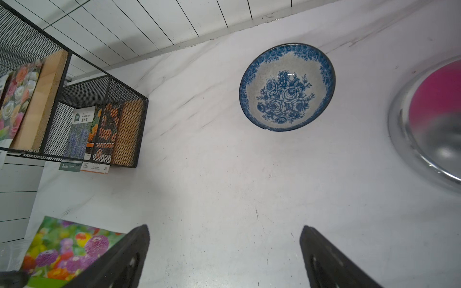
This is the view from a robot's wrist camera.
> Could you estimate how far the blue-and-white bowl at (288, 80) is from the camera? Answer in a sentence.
The depth is 25.6 cm.
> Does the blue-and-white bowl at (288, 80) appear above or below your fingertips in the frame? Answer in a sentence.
In the frame, the blue-and-white bowl at (288, 80) is above the fingertips.
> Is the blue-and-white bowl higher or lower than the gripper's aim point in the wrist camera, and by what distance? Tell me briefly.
5.8 cm up in the tool frame.
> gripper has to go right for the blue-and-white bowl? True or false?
true
